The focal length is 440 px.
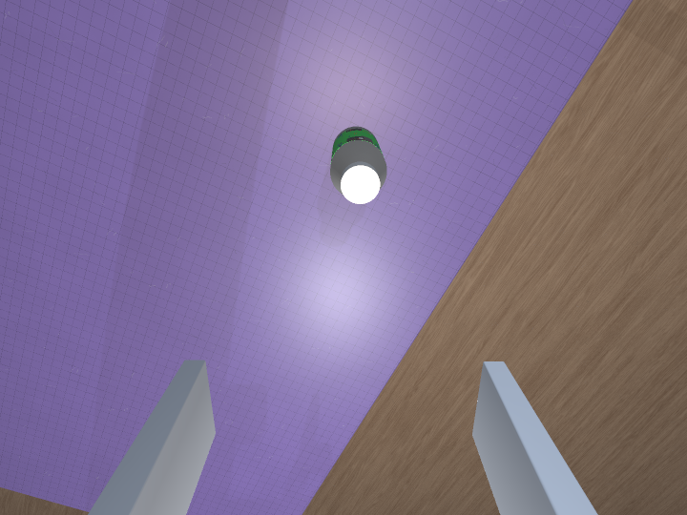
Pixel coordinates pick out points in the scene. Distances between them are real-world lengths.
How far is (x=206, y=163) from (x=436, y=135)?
0.794 ft

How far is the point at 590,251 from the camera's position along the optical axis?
1349 mm

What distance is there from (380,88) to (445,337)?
117.2 cm

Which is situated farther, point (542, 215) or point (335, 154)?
point (542, 215)

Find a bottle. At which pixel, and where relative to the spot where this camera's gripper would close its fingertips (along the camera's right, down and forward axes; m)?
(358,165), offset (0.011, -0.104, 0.216)

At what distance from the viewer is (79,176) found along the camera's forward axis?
0.471m

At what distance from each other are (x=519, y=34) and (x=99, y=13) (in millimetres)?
392

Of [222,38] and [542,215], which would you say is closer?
[222,38]

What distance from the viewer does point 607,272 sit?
1.379 metres

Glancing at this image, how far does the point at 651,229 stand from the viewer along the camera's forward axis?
4.328 feet

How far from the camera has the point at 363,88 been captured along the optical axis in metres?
0.434

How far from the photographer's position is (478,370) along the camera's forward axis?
1537 millimetres

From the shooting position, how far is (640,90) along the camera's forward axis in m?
1.157

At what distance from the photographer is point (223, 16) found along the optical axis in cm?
40.8

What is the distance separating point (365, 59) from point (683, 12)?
3.700 ft

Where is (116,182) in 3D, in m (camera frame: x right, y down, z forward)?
(-0.244, -0.081, 0.473)

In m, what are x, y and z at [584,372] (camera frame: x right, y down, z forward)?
(0.843, 0.402, 1.540)

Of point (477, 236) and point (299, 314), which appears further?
point (299, 314)
